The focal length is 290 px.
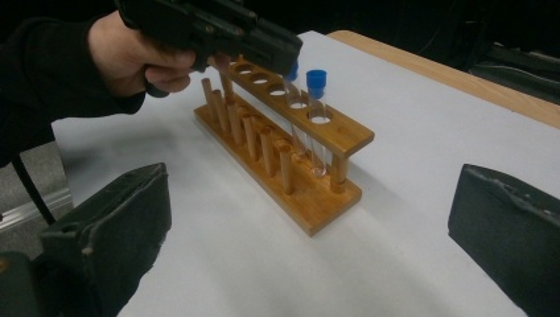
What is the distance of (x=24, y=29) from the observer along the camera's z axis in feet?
0.80

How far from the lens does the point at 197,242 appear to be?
261 mm

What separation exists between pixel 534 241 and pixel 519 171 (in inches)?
12.16

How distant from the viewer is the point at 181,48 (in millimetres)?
206

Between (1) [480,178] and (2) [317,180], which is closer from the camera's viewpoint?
(1) [480,178]

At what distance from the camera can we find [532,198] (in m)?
0.07

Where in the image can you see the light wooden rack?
(291, 152)

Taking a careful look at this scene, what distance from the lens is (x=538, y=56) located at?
1725 mm

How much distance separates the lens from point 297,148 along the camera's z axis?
32.4 cm

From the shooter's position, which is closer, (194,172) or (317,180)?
(317,180)

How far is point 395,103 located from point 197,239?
316mm

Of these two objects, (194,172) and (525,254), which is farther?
(194,172)

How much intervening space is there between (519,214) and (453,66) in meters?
1.78

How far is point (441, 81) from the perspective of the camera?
47.6cm

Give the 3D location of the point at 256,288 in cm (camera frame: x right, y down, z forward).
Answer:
(-1.8, 10.4, 22.8)

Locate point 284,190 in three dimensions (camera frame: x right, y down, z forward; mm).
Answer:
(5, 31, 275)

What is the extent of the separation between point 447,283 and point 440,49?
1532mm

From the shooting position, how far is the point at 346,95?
16.69 inches
